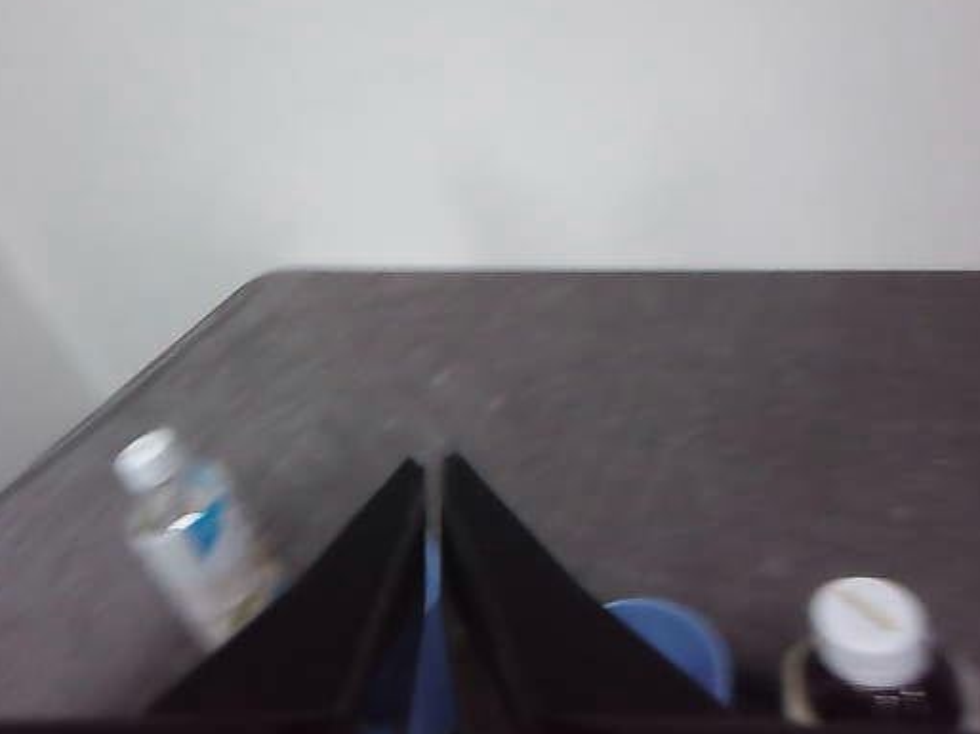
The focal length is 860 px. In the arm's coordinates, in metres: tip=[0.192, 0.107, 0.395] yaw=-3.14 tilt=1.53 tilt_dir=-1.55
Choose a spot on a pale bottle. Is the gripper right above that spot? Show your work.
Pale bottle: at (195, 540)
Spot straight below the gripper: below the picture
Offset right in the picture ≈ -0.206 m
Offset up in the picture ≈ 0.274 m
Picture right, in the arm's axes = (cos(yaw), sin(yaw)) = (cos(-3.14), sin(-3.14)) = (-1.000, -0.002)
Picture up, in the arm's axes = (-sin(yaw), cos(yaw)) = (0.002, -1.000)
Move = offset right * picture right + offset up * picture up = -0.206 * (-1.000, -0.002) + 0.274 * (0.002, -1.000) = (0.207, -0.274) m
Goal = tip + move = (0.192, 0.107) + (0.207, -0.274) = (0.399, -0.167) m
Distance to move = sqrt(0.207^2 + (-0.274)^2) = 0.343 m
Lined up (within 0.02 m)? 0.343 >= 0.02, so no
